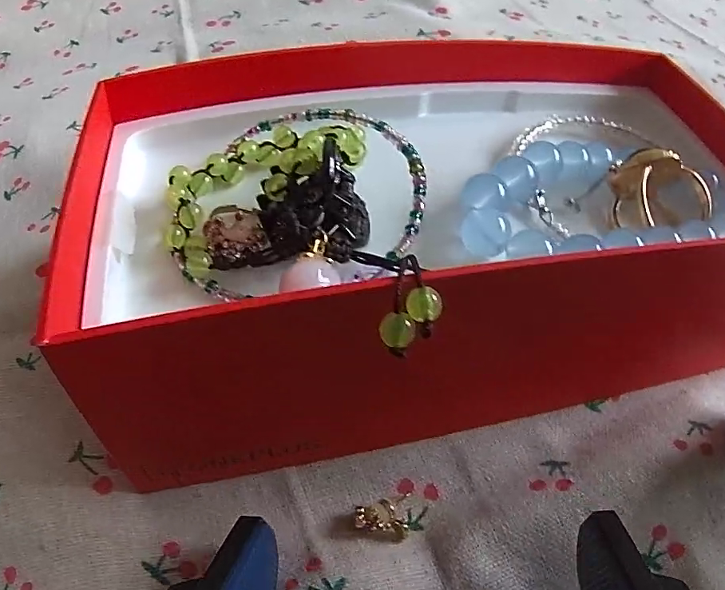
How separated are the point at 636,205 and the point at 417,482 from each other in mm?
88

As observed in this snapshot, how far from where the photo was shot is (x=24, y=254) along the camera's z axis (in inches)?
6.89

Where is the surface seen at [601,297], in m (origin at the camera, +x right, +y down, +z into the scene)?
(0.047, 0.000, 0.109)

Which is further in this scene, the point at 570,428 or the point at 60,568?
the point at 570,428

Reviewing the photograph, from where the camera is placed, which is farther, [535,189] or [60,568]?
[535,189]

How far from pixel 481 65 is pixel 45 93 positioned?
206mm

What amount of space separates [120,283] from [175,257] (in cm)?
1.4

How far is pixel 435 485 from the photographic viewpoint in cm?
13.1

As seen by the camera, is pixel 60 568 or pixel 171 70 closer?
pixel 60 568

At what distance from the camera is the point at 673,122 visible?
16.5cm

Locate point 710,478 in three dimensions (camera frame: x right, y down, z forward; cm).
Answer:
(8.8, 4.5, 12.5)

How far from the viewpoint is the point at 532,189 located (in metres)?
0.140

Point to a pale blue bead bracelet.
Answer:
[512,184]

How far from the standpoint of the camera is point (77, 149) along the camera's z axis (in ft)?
0.403

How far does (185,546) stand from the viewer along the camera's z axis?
11.8 centimetres

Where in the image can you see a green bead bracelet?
(265, 161)

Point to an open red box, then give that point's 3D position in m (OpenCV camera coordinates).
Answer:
[432, 375], at (0.014, 0.016, 0.116)

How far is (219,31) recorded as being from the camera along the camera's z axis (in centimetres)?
27.4

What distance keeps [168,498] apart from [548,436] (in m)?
0.093

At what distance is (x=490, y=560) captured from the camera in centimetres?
11.8
